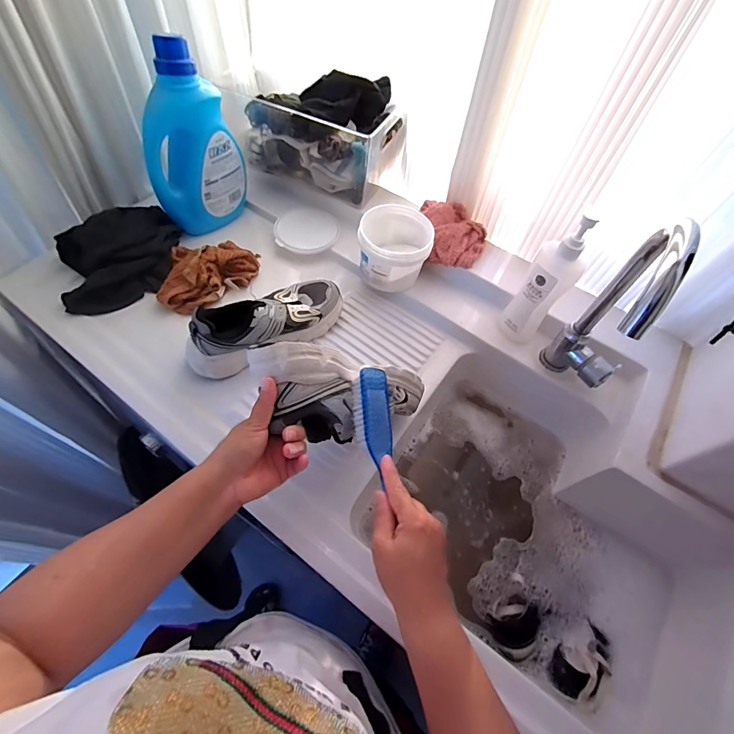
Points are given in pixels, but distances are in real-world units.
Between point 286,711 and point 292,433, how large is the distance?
0.22m

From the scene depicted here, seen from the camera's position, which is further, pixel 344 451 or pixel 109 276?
pixel 109 276

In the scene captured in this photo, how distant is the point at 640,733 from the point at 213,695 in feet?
1.68

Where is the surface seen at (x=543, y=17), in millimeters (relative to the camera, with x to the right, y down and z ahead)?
(211, -418, 456)

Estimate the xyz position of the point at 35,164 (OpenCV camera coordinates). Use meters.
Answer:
(-0.498, -0.303, 0.572)

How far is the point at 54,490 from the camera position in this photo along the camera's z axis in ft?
2.63

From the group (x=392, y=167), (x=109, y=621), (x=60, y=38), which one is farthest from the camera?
(x=392, y=167)

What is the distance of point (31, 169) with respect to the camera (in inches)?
22.57

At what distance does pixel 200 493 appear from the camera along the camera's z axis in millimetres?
359

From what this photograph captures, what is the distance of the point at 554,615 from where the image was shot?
0.53m

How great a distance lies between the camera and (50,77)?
517 millimetres

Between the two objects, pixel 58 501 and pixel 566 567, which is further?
pixel 58 501

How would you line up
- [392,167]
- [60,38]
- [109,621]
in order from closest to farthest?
[109,621] → [60,38] → [392,167]

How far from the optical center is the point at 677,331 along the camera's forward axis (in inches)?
24.33

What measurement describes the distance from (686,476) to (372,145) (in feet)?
2.21

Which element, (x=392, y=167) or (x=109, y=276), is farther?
(x=392, y=167)

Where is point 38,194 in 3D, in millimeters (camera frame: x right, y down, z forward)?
(-517, -272, 601)

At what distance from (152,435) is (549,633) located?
0.66m

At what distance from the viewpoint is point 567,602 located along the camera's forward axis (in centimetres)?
53.9

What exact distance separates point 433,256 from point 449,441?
32.0cm

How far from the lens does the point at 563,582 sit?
552mm

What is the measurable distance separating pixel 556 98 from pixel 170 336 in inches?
25.34

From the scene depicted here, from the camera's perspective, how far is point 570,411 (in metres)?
0.64
